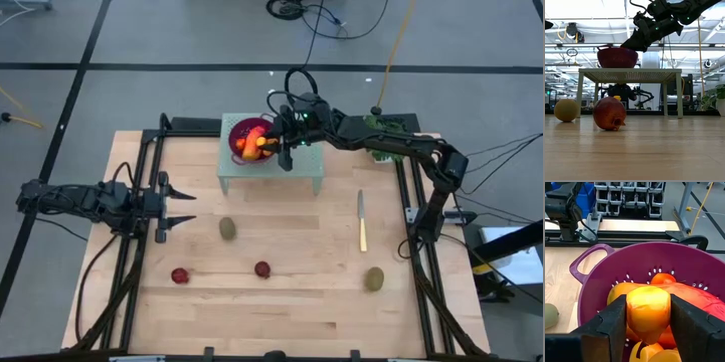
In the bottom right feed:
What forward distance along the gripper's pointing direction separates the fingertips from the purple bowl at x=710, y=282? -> 6.4 cm.
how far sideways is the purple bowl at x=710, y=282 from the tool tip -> Right by 7.5 cm.
